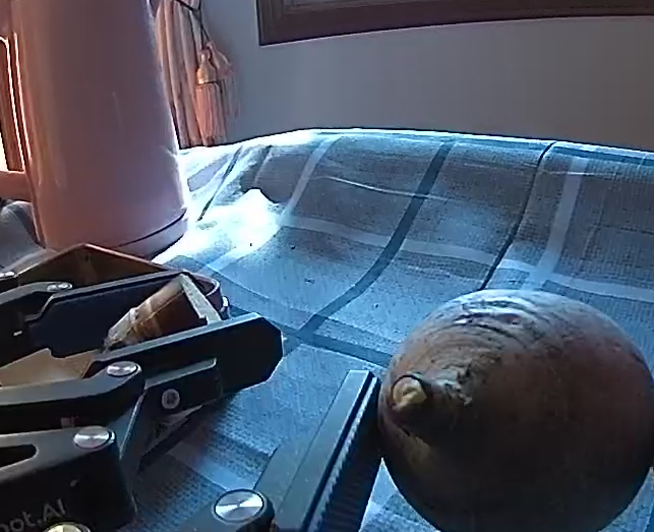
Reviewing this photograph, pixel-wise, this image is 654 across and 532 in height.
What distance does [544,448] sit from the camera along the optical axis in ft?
0.28

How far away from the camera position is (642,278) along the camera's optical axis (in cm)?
31.7

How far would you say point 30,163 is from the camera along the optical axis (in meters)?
0.47

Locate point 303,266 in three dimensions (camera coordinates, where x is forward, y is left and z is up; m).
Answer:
(0.420, 0.016, 0.000)

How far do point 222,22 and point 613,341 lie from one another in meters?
1.17

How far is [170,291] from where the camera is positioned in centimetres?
17.0

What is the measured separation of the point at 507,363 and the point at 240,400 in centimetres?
22.5

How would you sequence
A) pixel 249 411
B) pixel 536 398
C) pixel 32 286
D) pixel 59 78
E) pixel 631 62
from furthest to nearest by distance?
pixel 631 62 → pixel 59 78 → pixel 249 411 → pixel 32 286 → pixel 536 398

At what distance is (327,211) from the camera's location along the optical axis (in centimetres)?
45.2

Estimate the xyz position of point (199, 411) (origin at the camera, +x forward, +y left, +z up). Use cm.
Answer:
(29.4, 6.4, -6.9)

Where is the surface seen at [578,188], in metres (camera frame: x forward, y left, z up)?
(0.371, -0.158, 0.049)

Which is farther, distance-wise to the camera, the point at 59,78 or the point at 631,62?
the point at 631,62

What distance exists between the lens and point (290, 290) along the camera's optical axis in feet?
1.29

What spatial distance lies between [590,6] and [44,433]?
65.29 inches

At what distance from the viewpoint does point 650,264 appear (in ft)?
1.05

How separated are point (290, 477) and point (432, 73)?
1352mm

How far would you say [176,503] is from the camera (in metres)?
0.24

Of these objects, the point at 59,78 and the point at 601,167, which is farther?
the point at 59,78

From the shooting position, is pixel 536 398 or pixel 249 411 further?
pixel 249 411

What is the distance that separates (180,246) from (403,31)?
969mm

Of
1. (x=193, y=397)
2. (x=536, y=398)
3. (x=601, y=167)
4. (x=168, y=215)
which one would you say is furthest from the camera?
(x=168, y=215)

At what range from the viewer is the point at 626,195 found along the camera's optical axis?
35.0 centimetres

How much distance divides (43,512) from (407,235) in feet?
1.10
